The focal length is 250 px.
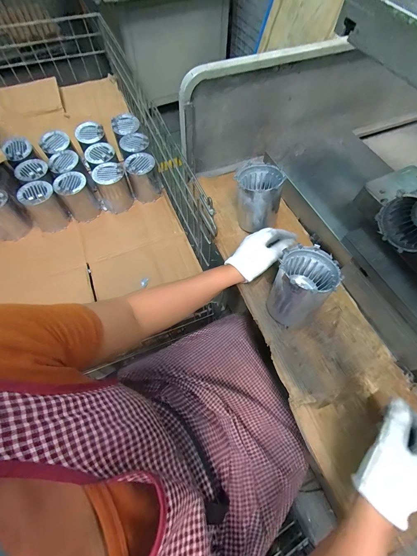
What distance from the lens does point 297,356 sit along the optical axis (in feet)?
1.47

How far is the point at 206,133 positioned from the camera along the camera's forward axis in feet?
1.92

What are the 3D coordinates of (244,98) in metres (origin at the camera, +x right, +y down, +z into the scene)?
(0.077, -0.384, 0.544)

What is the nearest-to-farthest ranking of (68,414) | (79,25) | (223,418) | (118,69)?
(68,414), (223,418), (79,25), (118,69)

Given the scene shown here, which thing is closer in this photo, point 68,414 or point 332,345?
point 68,414

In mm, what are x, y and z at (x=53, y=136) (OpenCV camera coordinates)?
(-458, -418, 748)

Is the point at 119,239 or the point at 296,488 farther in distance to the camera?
the point at 119,239

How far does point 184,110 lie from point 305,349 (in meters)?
0.51

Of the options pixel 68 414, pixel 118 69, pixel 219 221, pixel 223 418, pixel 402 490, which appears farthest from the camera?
pixel 118 69

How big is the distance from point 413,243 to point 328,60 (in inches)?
17.29

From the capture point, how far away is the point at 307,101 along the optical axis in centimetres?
62.5

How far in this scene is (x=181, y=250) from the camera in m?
0.73

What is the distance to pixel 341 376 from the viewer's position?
0.44 metres

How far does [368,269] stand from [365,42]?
32.1 cm

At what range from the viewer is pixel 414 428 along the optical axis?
0.30 metres

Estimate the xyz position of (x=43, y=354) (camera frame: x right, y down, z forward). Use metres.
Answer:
(-0.157, 0.073, 0.242)

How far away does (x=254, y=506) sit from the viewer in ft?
1.44

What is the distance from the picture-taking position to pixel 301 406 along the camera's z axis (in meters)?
0.41

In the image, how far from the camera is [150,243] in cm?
73.3

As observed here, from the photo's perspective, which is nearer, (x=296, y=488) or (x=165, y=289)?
(x=165, y=289)

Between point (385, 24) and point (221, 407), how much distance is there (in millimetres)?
596

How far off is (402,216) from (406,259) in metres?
0.07

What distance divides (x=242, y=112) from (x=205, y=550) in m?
0.73
